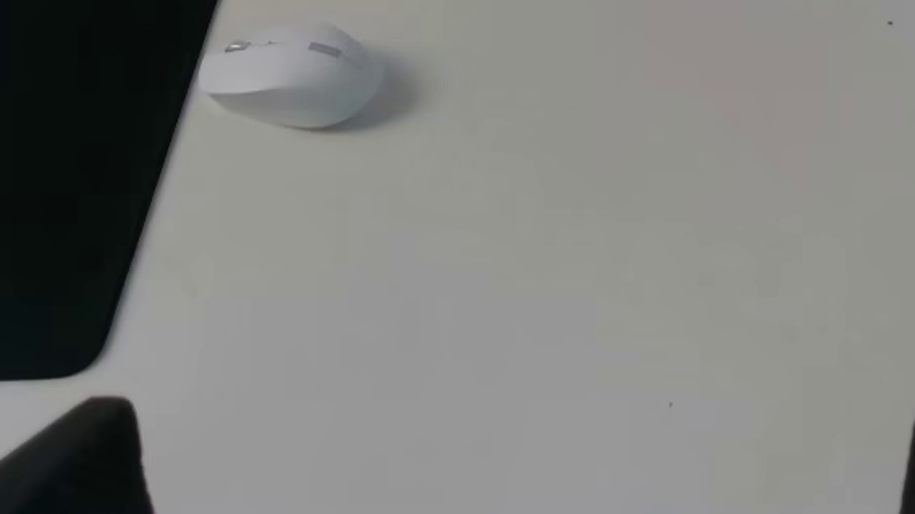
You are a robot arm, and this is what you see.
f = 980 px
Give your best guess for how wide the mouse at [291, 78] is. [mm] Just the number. 51
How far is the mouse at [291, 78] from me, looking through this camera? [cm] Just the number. 50.0
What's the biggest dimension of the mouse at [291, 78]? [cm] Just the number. 9.3
